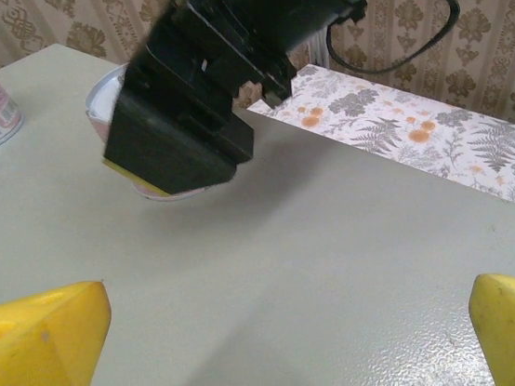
Question: How far is the fingertip position from the pink-labelled can at (1, 113)? [centimetres] Write numbers in words.
Answer: Thirty-two centimetres.

